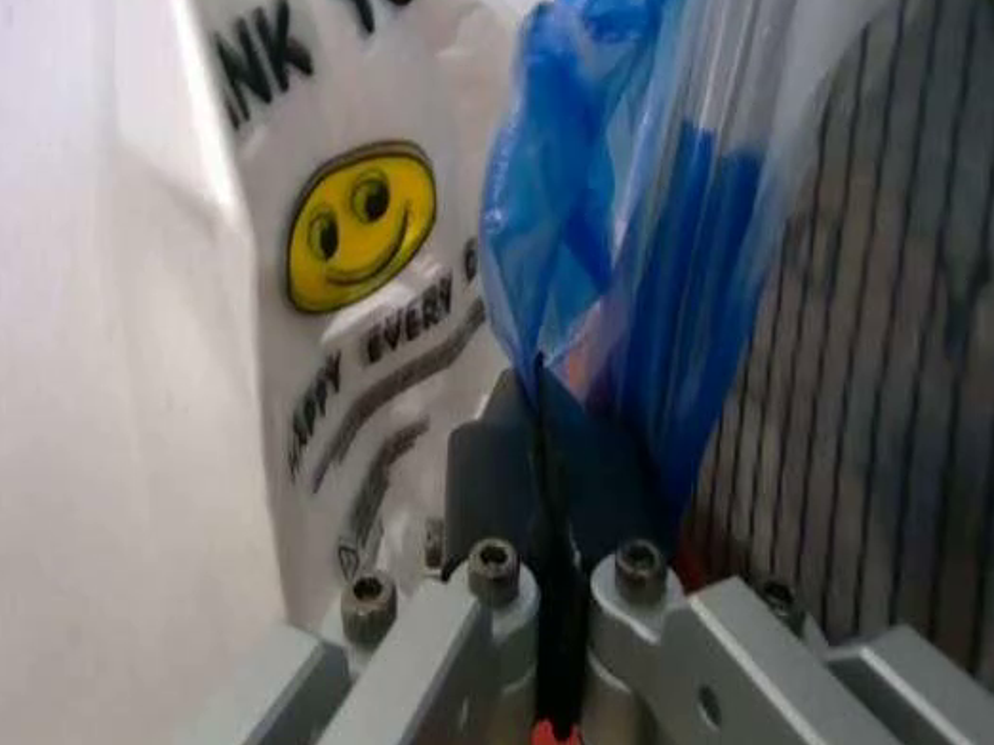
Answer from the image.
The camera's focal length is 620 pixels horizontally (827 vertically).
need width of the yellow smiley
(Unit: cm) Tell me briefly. Somewhere near 8.2 centimeters.
